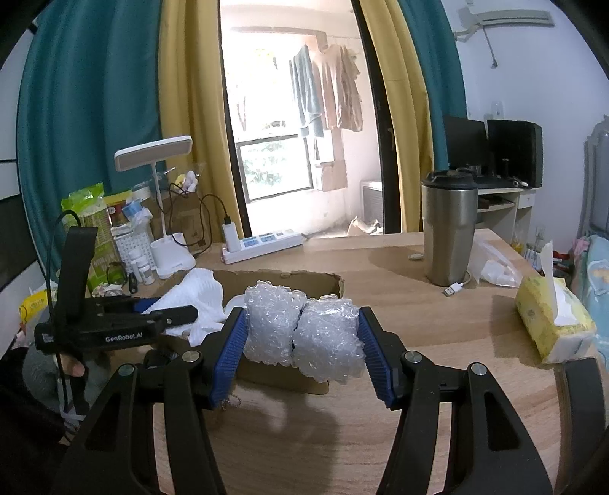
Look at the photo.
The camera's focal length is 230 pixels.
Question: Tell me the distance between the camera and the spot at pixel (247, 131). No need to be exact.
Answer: Roughly 2064 mm.

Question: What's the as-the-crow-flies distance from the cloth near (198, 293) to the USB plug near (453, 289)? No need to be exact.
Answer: Roughly 342 mm.

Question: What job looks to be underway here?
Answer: Packing a bubble-wrapped item into a cardboard box, or unpacking it.

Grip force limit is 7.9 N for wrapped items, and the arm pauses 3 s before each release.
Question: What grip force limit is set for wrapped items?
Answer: 7.9 N

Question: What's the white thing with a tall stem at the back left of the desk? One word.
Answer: Lamp

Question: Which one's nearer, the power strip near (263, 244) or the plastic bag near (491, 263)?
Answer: The plastic bag.

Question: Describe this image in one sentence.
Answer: A black gripper holds a bubble-wrapped item over a wooden desk with an open cardboard box, a tumbler, a lamp and tissues, in front of a bright doorway with laundry hanging beyond it.

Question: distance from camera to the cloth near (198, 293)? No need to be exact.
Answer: Roughly 246 mm.

